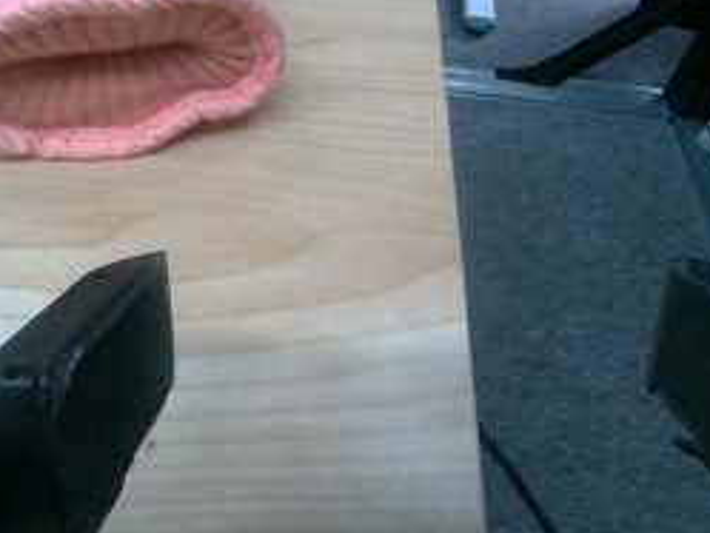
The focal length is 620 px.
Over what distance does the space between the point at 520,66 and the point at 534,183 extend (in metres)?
0.294

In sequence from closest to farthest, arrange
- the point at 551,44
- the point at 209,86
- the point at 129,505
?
the point at 129,505
the point at 209,86
the point at 551,44

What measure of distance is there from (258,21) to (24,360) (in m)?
0.130

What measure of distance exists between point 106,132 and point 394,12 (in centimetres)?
12.9

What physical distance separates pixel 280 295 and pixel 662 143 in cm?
120.8

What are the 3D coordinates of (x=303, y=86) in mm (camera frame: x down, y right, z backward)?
(-63, -18, -216)

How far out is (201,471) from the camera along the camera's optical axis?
0.438 ft

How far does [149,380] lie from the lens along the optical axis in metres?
0.090

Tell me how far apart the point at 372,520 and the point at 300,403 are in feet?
0.100

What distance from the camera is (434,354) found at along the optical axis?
15.7 cm

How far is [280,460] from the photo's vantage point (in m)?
0.137

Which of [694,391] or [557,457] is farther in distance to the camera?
[557,457]

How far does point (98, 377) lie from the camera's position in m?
0.074

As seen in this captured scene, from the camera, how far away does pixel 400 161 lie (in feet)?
0.650

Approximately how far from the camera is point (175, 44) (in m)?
0.177

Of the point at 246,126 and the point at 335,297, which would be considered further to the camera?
the point at 246,126

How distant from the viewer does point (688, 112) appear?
1194 mm

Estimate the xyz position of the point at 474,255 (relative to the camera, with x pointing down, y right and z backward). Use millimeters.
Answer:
(-18, 186, -970)

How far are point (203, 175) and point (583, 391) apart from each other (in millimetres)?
778

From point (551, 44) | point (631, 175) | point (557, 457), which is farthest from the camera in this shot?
point (551, 44)

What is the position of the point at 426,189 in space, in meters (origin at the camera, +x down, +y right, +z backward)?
(-0.024, 0.022, -0.192)

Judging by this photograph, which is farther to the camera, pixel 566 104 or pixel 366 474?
pixel 566 104

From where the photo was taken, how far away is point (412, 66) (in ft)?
0.751
